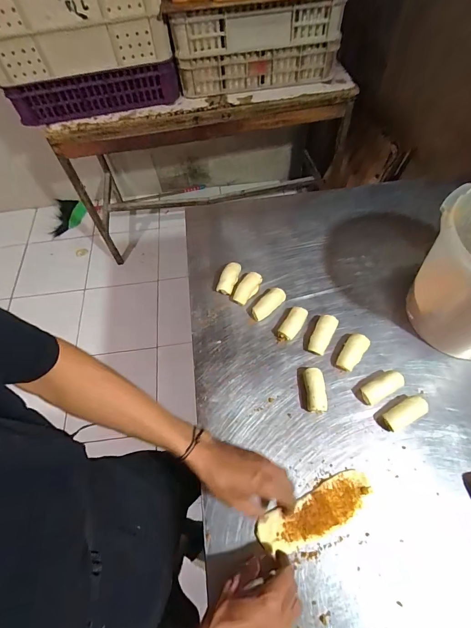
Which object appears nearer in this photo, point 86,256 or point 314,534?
point 314,534

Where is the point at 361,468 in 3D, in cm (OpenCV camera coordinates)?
(20.9, 25.6, 53.4)

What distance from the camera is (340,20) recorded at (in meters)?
1.257

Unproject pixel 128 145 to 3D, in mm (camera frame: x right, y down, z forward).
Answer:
(-424, -669, 1279)

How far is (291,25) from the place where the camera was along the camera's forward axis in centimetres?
127.0

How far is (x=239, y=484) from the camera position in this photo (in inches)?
17.12

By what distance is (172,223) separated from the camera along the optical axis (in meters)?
2.016

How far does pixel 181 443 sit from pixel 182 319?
1293 mm

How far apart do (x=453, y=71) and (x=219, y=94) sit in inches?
38.31

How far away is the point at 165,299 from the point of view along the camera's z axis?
175.8 cm

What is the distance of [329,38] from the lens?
50.56 inches

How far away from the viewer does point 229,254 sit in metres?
0.786

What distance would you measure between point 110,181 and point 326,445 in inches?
77.15

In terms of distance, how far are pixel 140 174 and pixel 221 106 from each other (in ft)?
3.027

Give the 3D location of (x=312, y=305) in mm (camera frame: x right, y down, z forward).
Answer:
(169, -19, 706)

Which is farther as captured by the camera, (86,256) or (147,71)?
(86,256)

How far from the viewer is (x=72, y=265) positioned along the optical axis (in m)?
2.037

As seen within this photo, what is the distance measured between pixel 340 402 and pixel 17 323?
51.7cm

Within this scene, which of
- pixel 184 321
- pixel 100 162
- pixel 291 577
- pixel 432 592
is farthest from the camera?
pixel 100 162

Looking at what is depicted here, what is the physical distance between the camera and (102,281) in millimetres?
1841

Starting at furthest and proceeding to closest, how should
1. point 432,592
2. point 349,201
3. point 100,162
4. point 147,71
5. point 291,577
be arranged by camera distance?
point 100,162 > point 147,71 > point 349,201 > point 432,592 > point 291,577

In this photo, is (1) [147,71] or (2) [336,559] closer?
(2) [336,559]

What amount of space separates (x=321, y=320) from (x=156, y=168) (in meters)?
1.761
